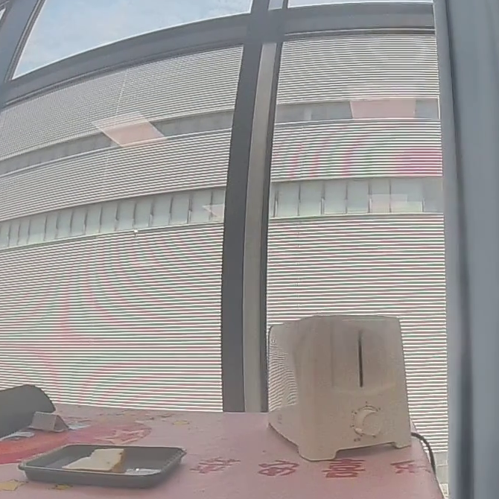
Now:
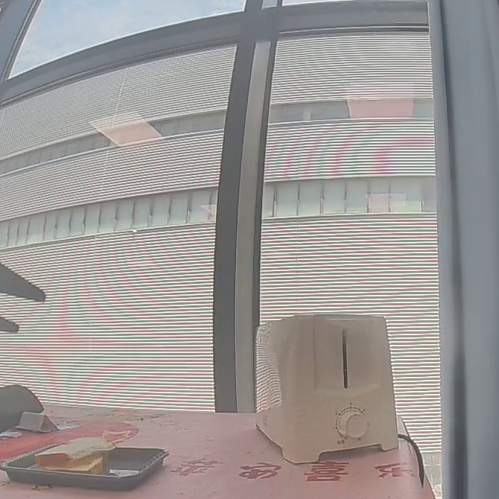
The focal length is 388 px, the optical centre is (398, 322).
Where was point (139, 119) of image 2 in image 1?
[142, 119]
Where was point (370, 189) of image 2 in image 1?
[371, 189]
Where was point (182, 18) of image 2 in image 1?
[186, 19]
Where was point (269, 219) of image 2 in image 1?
[275, 219]
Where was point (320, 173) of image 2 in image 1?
[328, 174]
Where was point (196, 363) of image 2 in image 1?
[202, 363]
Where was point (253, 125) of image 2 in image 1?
[260, 126]
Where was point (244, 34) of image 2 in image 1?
[251, 36]
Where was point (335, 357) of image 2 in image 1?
[351, 356]
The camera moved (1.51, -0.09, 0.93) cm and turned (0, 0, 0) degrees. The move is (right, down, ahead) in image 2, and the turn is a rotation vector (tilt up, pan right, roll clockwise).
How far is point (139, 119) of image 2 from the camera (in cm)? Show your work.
Same point in image 1: (142, 119)
Lens distortion: too large to triangulate
Estimated depth ≈ 109.8 cm
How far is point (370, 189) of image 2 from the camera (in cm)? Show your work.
Same point in image 1: (371, 189)
Lens distortion: small
With the camera's turn undone = (371, 189) rotated by (0, 0, 0) degrees = (371, 189)
Disparity in x = 371 - 370 = 1 px, too small to triangulate
Estimated depth ≈ 107.0 cm
